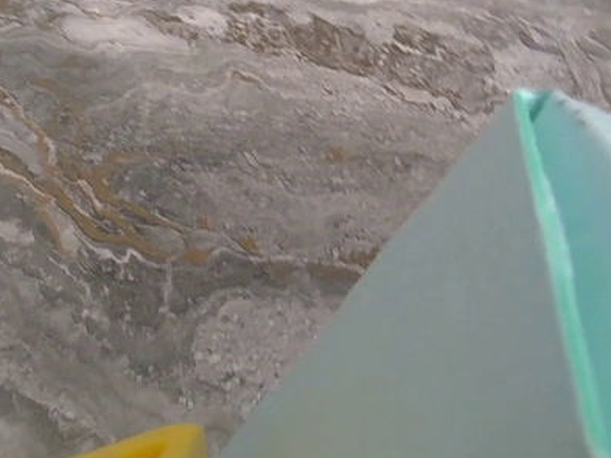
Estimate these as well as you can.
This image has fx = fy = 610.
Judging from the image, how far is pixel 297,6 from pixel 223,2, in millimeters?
About 31 mm
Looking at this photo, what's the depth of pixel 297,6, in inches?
About 9.0 in
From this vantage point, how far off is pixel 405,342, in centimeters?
About 7.4 cm
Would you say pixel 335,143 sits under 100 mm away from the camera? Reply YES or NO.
NO
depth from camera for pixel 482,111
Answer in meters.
About 0.243 m
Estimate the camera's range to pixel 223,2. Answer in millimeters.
About 214 mm
